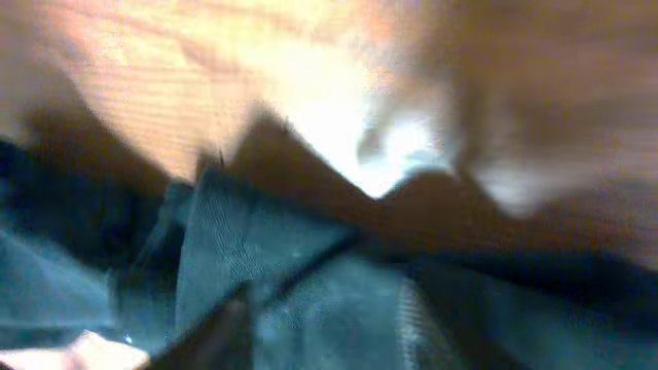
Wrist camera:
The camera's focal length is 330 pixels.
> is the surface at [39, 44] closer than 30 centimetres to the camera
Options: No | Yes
Yes
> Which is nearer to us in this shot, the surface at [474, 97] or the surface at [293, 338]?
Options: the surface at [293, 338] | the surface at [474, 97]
the surface at [474, 97]
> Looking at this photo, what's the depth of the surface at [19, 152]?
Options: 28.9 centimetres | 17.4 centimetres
17.4 centimetres
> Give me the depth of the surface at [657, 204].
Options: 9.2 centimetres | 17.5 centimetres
9.2 centimetres
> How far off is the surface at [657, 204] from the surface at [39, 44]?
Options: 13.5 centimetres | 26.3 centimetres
26.3 centimetres
